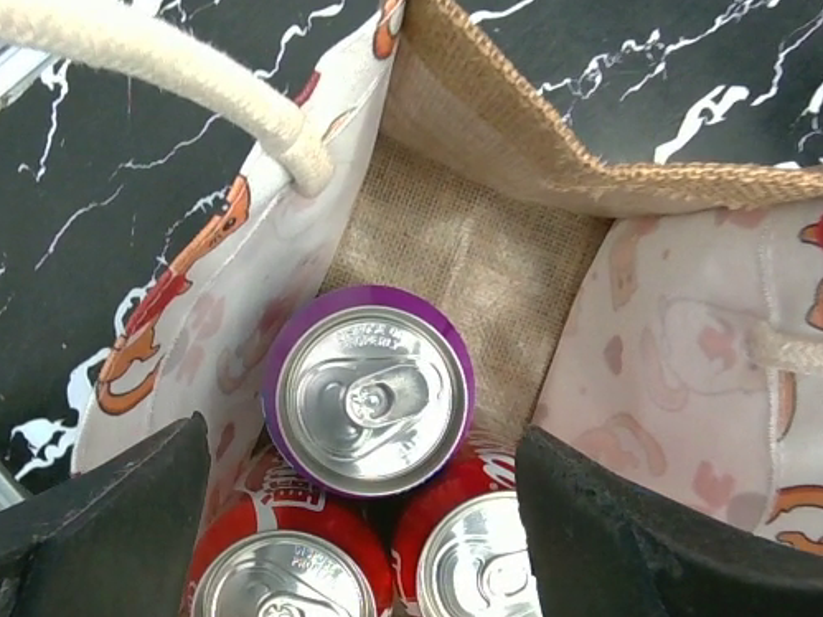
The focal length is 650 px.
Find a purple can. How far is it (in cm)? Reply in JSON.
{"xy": [368, 395], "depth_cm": 17.9}
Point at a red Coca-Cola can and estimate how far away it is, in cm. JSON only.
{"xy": [460, 546], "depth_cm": 18.4}
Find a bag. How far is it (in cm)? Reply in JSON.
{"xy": [479, 208], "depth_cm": 28.4}
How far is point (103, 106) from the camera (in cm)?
28.0
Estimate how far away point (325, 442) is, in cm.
18.0
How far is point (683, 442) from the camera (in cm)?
21.6
